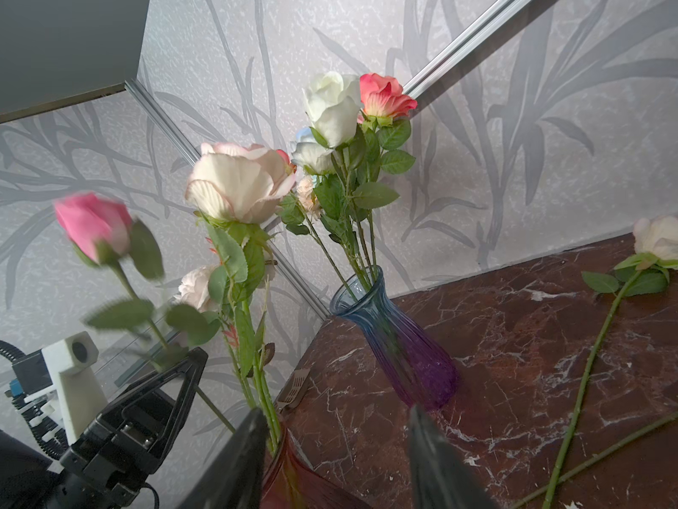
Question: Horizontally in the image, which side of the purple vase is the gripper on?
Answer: left

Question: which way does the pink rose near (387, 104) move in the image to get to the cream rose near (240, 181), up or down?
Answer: down

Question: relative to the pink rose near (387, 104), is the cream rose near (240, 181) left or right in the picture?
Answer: left

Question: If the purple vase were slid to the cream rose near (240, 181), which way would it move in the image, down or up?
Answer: up

